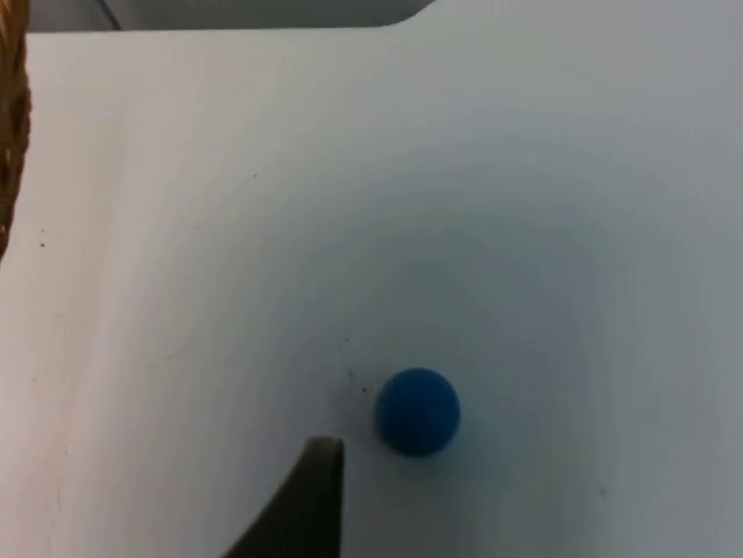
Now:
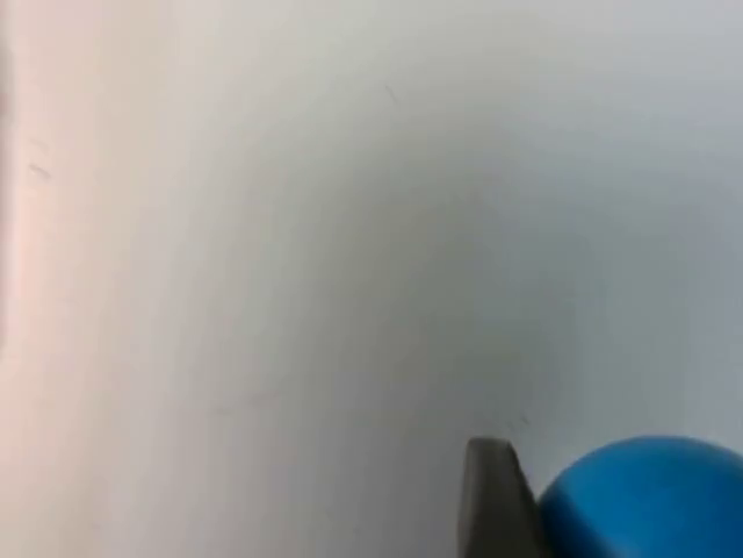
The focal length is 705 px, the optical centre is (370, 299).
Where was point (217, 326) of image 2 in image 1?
[160, 318]
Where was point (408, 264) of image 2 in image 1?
[273, 265]
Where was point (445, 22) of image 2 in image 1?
[282, 136]
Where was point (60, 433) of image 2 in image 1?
[62, 398]
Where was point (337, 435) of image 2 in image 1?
[238, 371]
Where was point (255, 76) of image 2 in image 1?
[177, 177]
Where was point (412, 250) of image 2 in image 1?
[275, 257]
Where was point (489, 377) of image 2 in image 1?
[327, 321]
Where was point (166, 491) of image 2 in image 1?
[131, 423]
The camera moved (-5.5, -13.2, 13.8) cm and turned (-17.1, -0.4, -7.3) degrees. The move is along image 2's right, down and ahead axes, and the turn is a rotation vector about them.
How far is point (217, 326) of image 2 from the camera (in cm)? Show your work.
Same point in image 1: (160, 318)
Lens distortion: small
Corrected for the turn = (160, 318) rotated by (17.1, 0.4, 7.3) degrees = (169, 75)
Disparity in y = 75 - 326 = -251 px
Pixels from centre = 75 - 299 = -224 px
Depth = (focal length · move down - pixels from centre · move ahead) / disparity = (705 · (-13.2) - (-224) · 13.8) / (-251) = (-9306 - (-3091.2)) / (-251) = -6214.8 / (-251) = 24.8 cm
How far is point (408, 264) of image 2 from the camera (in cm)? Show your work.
Same point in image 1: (273, 265)
Lens distortion: small
Corrected for the turn = (273, 265) rotated by (17.1, 0.4, 7.3) degrees = (291, 32)
Disparity in y = 32 - 264 = -232 px
Pixels from centre = 32 - 299 = -267 px
Depth = (focal length · move down - pixels from centre · move ahead) / disparity = (705 · (-13.2) - (-267) · 13.8) / (-232) = (-9306 - (-3684.6)) / (-232) = -5621.4 / (-232) = 24.2 cm
